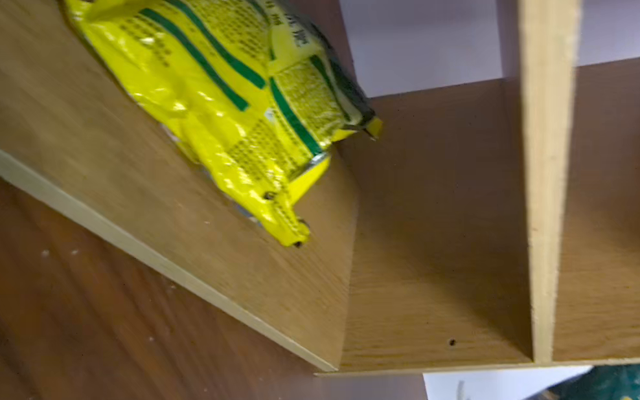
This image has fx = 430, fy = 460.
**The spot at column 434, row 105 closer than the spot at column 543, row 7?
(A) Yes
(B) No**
(B) No

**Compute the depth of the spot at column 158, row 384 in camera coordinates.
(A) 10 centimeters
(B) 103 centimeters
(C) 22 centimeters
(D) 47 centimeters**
(C) 22 centimeters

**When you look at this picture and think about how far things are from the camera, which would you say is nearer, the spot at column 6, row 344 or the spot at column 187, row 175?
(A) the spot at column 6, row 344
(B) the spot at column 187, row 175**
(A) the spot at column 6, row 344

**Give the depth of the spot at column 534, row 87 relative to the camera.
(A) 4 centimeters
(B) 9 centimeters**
(B) 9 centimeters

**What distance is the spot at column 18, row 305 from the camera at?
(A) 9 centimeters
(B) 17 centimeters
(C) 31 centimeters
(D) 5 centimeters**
(B) 17 centimeters

